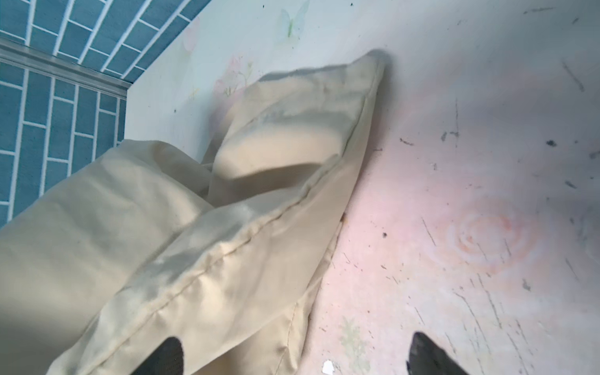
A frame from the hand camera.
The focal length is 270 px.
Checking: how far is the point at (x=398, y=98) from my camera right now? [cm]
About 18.5 centimetres from the camera.
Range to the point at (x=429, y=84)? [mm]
The camera is 174 millimetres from the point at (x=429, y=84).
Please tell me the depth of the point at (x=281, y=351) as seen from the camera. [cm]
Maybe 21.4 centimetres.
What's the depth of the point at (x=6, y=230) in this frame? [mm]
It's about 195 millimetres away.
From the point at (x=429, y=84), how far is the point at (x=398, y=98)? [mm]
Straight line: 20 millimetres.
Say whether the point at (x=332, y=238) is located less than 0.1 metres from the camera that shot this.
no
